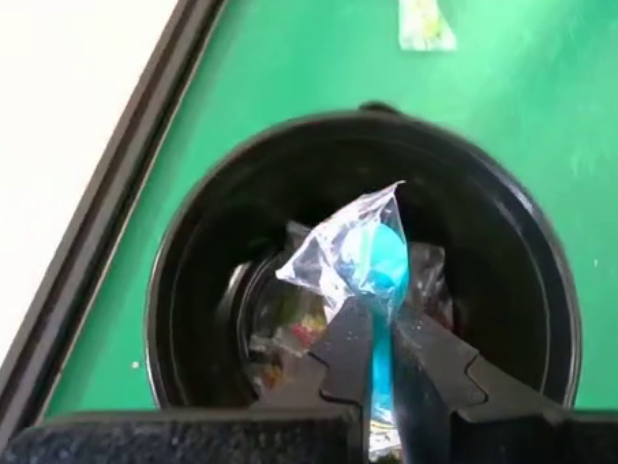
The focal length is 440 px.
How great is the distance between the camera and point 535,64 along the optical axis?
303 mm

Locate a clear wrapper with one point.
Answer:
(369, 257)

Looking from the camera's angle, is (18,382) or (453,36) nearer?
(18,382)

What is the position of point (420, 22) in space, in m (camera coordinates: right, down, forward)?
(0.078, -0.145, 0.302)

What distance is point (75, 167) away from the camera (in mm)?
265

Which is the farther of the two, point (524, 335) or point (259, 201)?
point (259, 201)

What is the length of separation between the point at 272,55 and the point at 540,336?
0.775 feet

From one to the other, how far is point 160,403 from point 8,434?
0.15 metres

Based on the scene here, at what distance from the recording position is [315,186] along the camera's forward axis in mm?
206

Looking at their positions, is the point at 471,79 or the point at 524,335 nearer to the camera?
the point at 524,335

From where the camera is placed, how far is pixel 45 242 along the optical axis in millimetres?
254

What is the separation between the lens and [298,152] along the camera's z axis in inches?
6.83

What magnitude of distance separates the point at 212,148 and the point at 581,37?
276mm

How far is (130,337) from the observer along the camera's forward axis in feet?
0.82

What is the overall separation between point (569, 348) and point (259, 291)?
0.16 m

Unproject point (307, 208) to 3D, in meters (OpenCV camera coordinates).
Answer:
(0.000, -0.012, 0.224)

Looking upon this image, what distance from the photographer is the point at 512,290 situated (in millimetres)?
178

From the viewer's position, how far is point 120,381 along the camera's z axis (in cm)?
24.6
